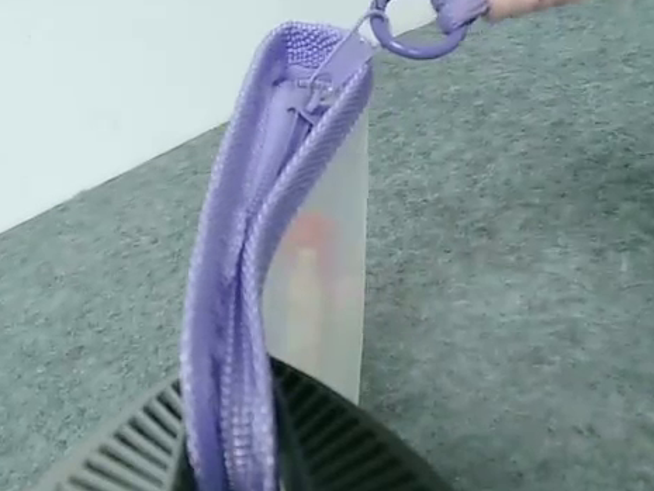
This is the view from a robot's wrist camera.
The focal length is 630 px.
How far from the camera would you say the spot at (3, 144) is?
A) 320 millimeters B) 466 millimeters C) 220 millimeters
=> B)
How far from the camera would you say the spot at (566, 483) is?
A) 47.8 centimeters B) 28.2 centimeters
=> B)
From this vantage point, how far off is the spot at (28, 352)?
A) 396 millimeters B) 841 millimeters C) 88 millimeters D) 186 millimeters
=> A)
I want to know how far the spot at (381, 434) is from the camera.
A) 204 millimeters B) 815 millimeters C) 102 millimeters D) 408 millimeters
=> C)
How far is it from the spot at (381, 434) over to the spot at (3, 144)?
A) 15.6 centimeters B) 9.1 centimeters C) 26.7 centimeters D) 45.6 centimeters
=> D)
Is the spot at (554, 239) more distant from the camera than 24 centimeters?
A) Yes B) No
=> A)
